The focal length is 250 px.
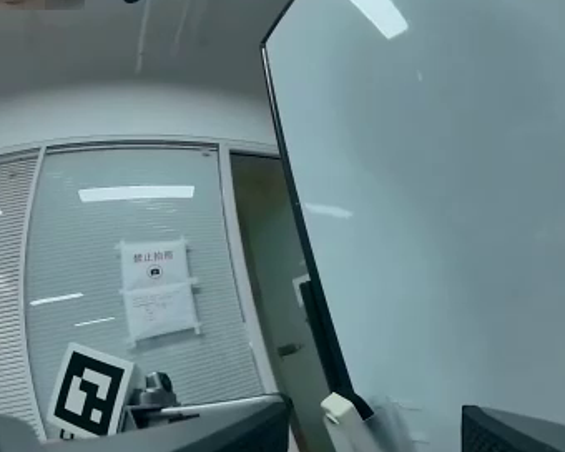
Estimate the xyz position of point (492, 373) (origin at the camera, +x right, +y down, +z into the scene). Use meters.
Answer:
(0.162, 0.113, 0.128)

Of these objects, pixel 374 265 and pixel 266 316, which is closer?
pixel 374 265

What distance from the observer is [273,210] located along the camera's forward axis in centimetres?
181.7

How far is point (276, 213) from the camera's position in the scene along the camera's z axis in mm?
1820

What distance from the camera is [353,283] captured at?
27.9cm

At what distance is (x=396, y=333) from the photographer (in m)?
0.22

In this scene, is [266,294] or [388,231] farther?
[266,294]

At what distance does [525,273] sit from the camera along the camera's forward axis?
0.12m

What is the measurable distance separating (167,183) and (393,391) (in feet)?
5.21

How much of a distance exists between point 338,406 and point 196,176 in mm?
1589

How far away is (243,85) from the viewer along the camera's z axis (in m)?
2.12

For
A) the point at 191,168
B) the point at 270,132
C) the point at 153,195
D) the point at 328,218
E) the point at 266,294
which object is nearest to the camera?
the point at 328,218

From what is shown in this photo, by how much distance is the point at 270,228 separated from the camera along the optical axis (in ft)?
5.78

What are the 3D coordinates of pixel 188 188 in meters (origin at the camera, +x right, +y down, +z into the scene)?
(-0.547, -0.224, 1.560)

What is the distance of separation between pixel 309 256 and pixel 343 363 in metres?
0.15

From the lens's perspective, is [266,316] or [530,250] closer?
[530,250]

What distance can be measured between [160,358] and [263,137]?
153.9 cm

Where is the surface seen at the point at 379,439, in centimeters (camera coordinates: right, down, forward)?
(8.4, 21.5, 18.2)

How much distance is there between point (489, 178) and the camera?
0.15 metres

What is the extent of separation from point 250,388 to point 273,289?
768mm

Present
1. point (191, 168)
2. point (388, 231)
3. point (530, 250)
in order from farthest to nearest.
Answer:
point (191, 168), point (388, 231), point (530, 250)

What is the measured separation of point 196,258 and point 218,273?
0.14 m

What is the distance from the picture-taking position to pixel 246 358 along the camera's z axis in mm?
1201
